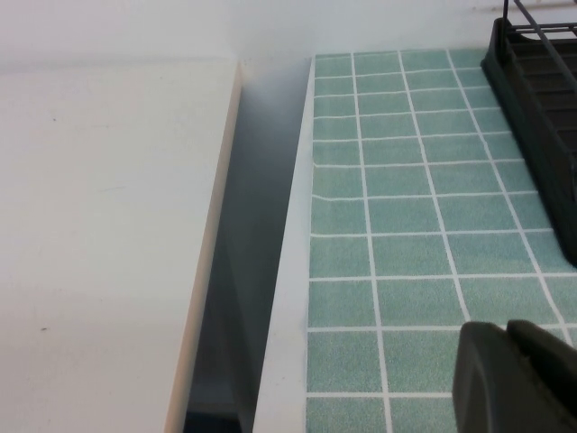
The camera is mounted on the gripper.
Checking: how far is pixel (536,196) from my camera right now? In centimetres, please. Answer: 39.2 cm.
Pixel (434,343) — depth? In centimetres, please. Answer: 30.4 cm.
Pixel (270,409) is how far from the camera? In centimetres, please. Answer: 28.2 cm.
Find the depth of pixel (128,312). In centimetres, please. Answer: 34.5 cm.
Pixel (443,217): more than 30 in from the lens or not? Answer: No.
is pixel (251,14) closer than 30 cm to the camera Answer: No.
